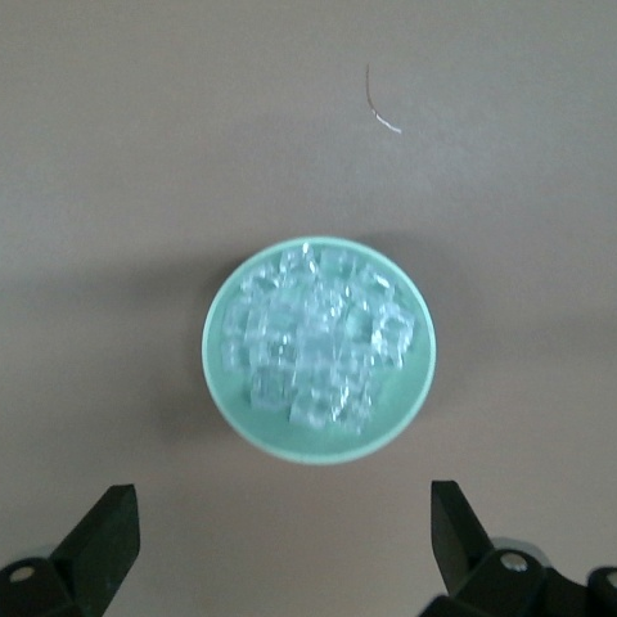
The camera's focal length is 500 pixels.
Straight-line range from the fingertips to the bowl at 225,392: 144 mm.
